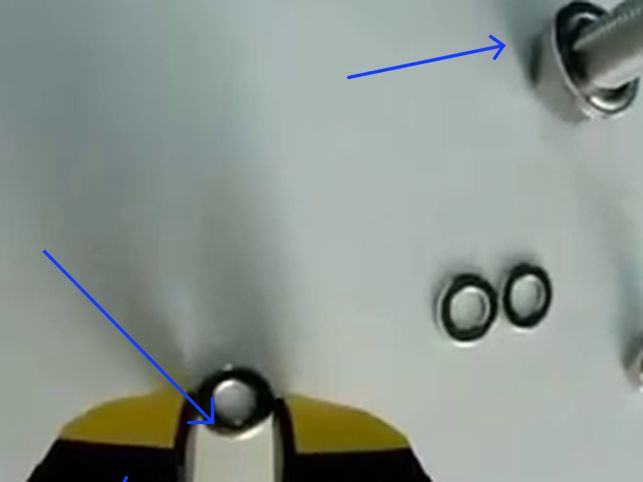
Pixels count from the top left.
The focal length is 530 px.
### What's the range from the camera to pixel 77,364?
118 mm

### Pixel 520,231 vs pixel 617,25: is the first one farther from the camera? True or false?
true

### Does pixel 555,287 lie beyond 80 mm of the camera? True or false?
true

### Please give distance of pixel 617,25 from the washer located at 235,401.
135 mm

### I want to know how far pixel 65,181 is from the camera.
119 mm

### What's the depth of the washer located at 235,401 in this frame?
125 mm

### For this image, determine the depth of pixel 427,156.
138 mm

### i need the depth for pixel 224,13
129 mm

